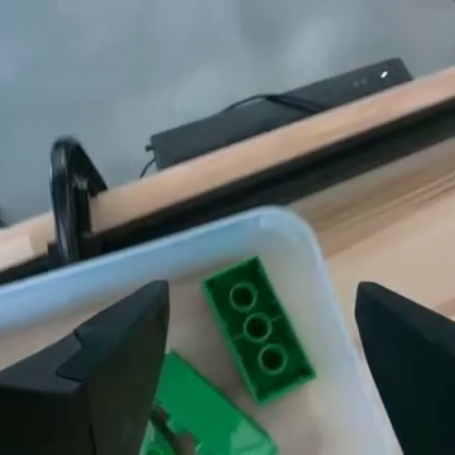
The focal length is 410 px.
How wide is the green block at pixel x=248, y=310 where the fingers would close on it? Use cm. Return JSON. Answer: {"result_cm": 3.1}
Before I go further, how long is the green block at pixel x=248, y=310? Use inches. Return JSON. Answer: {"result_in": 2.6}
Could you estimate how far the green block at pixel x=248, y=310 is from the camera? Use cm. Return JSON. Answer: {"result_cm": 20.4}
